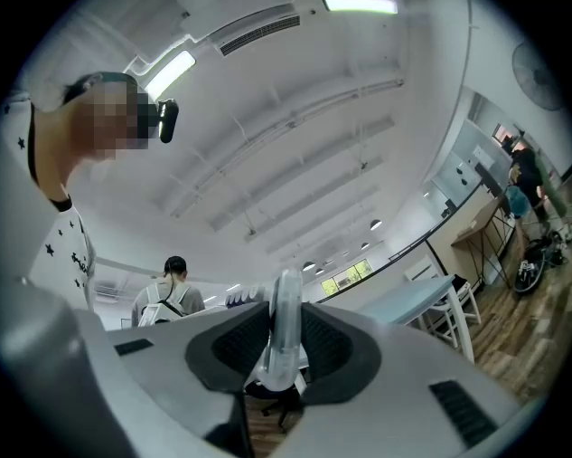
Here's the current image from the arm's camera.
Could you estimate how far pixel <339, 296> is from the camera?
53.5 in
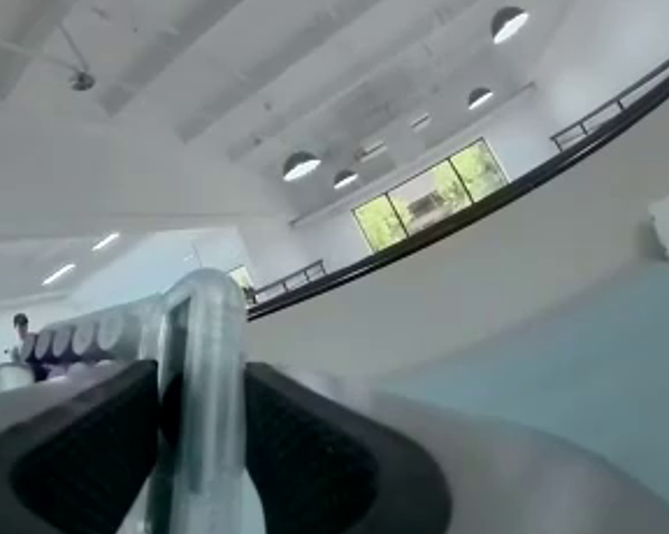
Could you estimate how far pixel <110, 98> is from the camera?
118.5 in
